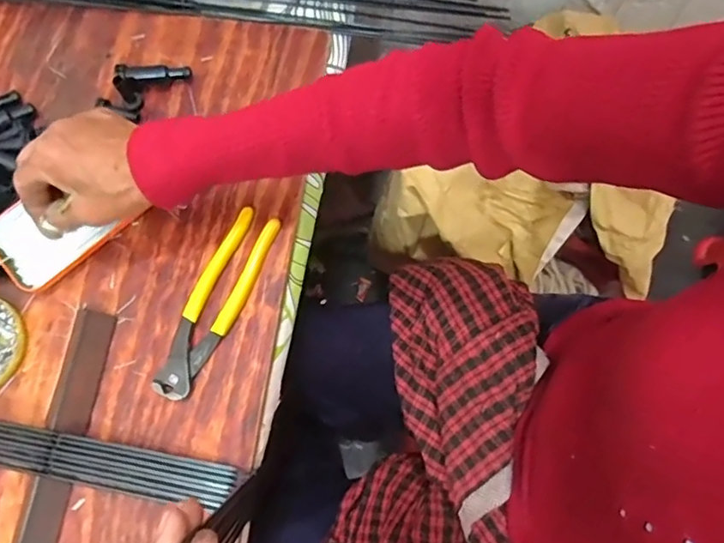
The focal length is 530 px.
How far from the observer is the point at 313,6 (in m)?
0.540

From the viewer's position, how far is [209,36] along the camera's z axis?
0.517 m

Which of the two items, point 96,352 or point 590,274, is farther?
point 590,274

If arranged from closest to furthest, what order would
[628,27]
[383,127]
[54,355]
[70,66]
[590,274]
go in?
[383,127] → [54,355] → [70,66] → [628,27] → [590,274]

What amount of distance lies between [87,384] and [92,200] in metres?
0.151

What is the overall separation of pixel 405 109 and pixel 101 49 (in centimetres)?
35.8

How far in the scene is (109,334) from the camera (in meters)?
0.436

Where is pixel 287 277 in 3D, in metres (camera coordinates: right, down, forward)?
(-0.063, 0.005, 0.452)

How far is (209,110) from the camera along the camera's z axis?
49.4 cm

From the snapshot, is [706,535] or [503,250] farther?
[503,250]

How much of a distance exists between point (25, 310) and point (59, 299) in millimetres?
29

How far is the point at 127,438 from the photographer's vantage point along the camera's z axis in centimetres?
41.6

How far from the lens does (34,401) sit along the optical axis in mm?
429

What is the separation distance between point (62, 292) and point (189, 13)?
0.298m

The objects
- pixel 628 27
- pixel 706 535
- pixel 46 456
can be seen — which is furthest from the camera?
pixel 628 27

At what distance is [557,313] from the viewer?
601mm

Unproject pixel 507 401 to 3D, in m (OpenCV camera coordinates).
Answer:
(0.134, 0.119, 0.496)

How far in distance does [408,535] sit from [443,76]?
43.8 cm

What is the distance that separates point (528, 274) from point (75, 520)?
646 millimetres

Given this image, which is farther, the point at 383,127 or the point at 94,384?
the point at 94,384

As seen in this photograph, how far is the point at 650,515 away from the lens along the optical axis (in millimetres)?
263

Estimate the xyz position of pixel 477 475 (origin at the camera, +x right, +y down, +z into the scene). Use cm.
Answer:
(10.4, 18.5, 48.6)

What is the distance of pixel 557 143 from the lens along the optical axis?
30.3 centimetres
